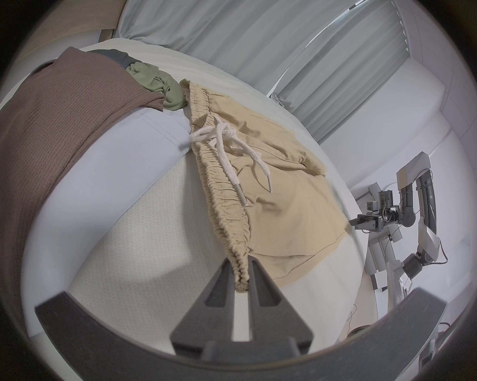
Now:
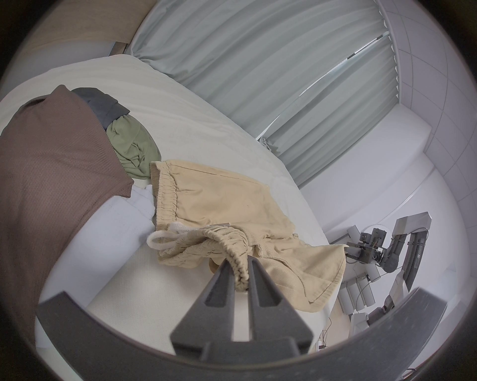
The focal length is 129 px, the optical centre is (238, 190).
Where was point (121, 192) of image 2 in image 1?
[152, 104]
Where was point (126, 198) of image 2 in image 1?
[159, 111]
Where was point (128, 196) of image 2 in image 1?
[161, 109]
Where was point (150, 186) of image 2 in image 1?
[180, 110]
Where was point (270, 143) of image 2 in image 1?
[282, 99]
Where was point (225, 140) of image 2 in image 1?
[239, 91]
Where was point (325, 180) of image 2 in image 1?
[343, 136]
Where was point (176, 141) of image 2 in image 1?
hidden
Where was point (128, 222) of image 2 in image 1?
[165, 130]
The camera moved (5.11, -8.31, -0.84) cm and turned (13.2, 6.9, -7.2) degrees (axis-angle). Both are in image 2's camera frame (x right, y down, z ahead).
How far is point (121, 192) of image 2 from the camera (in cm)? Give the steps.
Same point in image 1: (152, 104)
Lens distortion: too large to triangulate
Depth by eye ≈ 12.7 cm
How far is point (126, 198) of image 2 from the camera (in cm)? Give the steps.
Same point in image 1: (159, 111)
Lens distortion: too large to triangulate
Depth by eye ≈ 13.7 cm
